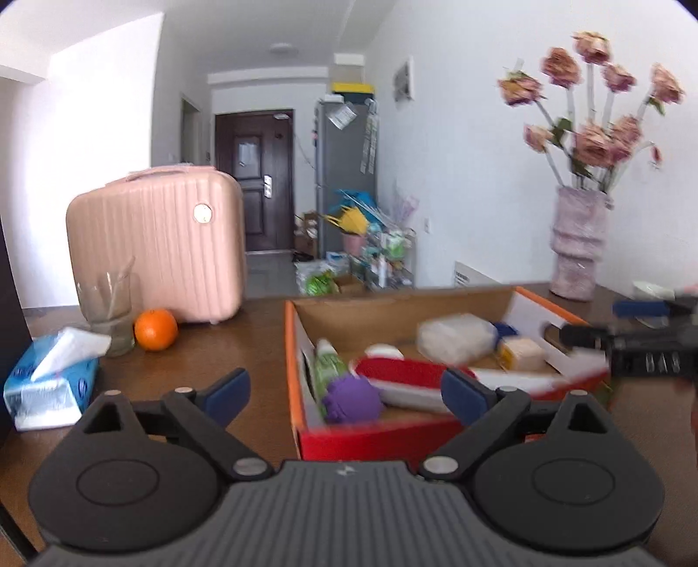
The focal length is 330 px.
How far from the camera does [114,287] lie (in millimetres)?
393

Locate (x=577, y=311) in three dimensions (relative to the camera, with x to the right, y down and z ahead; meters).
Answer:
(0.452, 0.038, 0.523)

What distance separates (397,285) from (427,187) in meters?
0.70

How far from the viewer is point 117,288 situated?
394 mm

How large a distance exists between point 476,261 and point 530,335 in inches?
43.51

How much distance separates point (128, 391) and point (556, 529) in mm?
397

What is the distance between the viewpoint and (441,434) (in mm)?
191

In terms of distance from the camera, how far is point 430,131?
1741mm

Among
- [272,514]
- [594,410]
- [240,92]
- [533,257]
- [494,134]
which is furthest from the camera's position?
[240,92]

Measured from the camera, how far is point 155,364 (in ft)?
1.19

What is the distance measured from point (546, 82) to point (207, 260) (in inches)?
44.56

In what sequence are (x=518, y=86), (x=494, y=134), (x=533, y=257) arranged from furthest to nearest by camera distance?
(x=494, y=134), (x=533, y=257), (x=518, y=86)

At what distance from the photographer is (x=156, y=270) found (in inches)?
16.88

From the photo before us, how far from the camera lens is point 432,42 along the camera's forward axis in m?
1.48

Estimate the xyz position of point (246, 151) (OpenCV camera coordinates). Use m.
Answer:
(-1.460, -2.022, 4.256)

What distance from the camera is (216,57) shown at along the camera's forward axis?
2.99m

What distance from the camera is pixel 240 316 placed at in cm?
51.4

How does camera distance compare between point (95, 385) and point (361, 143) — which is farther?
point (361, 143)

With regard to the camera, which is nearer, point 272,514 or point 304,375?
point 272,514

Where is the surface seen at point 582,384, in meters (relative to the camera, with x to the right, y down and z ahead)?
(0.194, 0.076, 0.210)

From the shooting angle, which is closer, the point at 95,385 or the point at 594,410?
the point at 594,410

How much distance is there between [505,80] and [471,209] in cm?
110.1

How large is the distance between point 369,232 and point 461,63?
1355 millimetres
